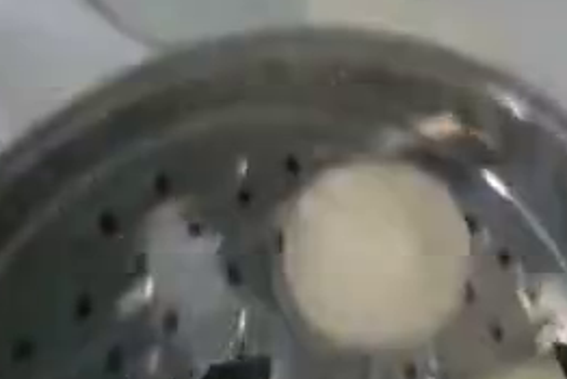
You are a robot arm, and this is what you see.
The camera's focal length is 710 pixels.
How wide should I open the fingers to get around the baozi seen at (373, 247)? Approx. 7.1 centimeters.
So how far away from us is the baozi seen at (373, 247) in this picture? Approx. 25.1 centimeters.
